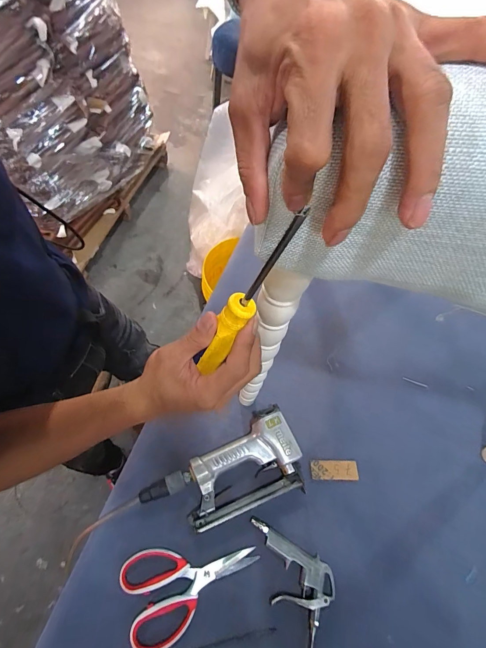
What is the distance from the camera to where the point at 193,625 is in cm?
40.0

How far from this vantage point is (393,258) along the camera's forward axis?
221 millimetres

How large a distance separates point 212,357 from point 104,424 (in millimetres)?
133

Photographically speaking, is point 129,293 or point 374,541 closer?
point 374,541

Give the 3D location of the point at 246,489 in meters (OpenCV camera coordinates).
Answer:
(0.004, 0.262, 0.496)

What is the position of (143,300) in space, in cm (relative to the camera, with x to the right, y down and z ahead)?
(-49.2, -10.7, 157.9)

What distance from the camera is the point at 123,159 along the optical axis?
1631mm

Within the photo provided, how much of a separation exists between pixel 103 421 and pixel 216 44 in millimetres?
2190

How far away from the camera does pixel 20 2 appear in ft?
3.51

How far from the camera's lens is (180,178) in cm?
215.8

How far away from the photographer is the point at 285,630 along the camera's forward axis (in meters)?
0.41

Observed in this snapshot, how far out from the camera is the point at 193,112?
2485mm

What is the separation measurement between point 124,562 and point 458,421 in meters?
0.60

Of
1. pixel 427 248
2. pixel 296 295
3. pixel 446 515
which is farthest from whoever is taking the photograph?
pixel 446 515

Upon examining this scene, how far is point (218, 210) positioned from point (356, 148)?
125.7 centimetres

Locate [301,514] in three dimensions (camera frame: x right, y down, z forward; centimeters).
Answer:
(8.9, 29.8, 49.6)

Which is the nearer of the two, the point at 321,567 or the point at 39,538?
the point at 321,567

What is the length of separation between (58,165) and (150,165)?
68.5cm

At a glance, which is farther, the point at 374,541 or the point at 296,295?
the point at 374,541

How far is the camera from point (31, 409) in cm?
33.8

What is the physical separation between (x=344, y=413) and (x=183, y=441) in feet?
0.95

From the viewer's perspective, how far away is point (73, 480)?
3.679 feet

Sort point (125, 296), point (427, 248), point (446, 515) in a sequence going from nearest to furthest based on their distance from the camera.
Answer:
point (427, 248), point (446, 515), point (125, 296)
